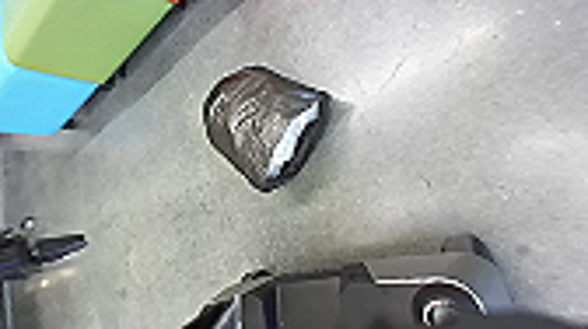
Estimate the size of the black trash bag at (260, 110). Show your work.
Physical span: about 30.0 cm
Edges: (229, 79), (306, 156)
Span in the image = sqrt((306 - 229)^2 + (156 - 79)^2) = 109 px
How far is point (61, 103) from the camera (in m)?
1.494
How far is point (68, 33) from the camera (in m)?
1.119
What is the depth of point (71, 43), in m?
1.170
